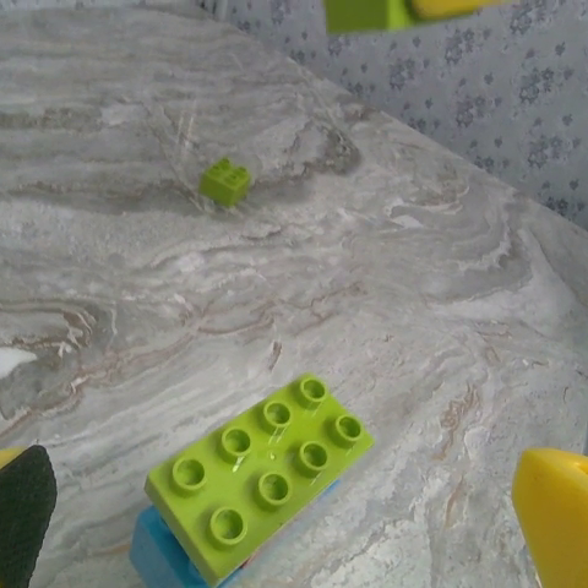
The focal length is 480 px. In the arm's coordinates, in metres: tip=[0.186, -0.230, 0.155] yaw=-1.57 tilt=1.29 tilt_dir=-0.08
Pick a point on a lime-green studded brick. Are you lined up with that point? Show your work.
Lime-green studded brick: pixel (240, 483)
Spot straight below the gripper: (239, 542)
Error right in the image ≈ 0.000 m
Error up in the image ≈ 0.015 m
Image right, in the arm's axes = (cos(yaw), sin(yaw)) = (cos(-1.57), sin(-1.57)) = (0.001, -1.000)
Image up, in the arm's axes = (-sin(yaw), cos(yaw)) = (1.000, 0.001)
Move = error right · image right + error up · image up = 0.000 · (0.001, -1.000) + 0.015 · (1.000, 0.001) = (0.015, 0.000) m
Goal = tip + move = (0.186, -0.230) + (0.015, 0.000) = (0.201, -0.230) m
Length of the move = √(0.015² + 0.000²) = 0.015 m
Lined up (within 0.02 m)? 0.015 < 0.02, so yes
